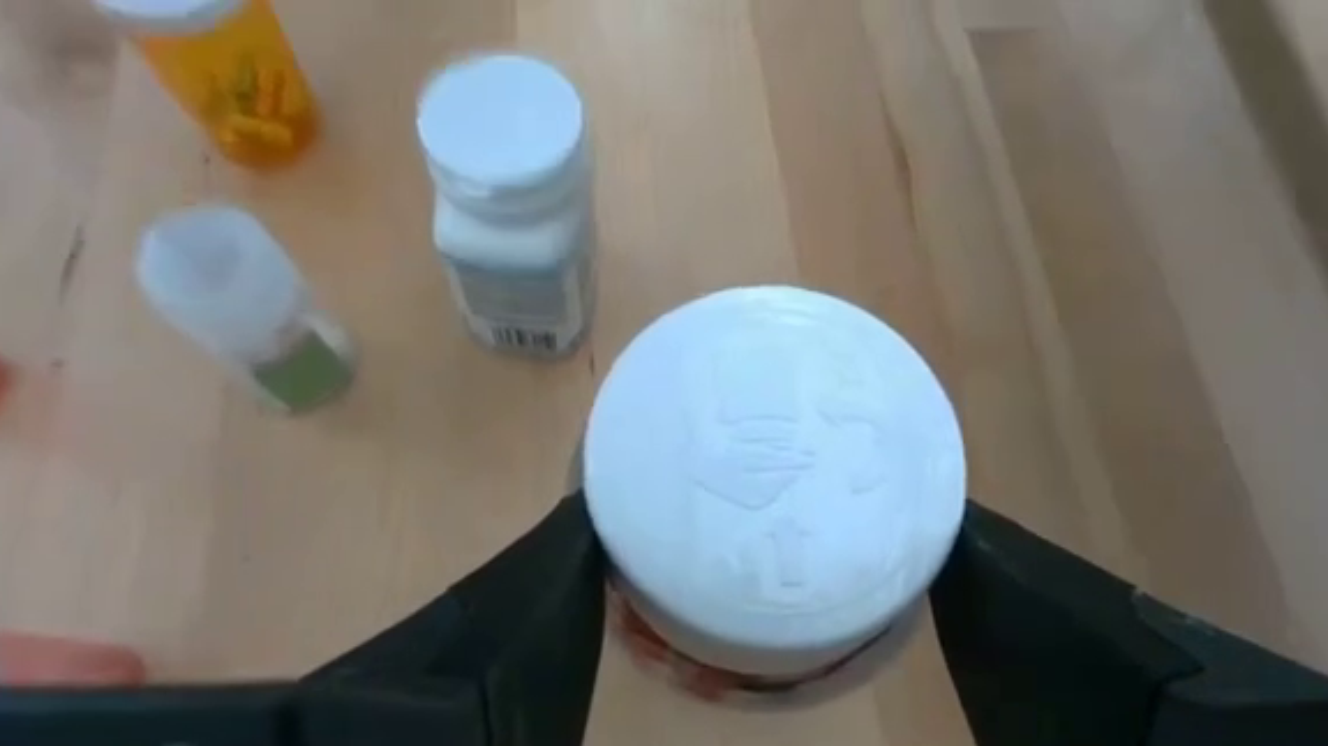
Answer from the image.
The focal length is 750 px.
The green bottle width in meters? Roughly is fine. About 0.03m.
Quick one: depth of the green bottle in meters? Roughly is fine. About 0.21m.
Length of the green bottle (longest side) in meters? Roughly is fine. About 0.06m.
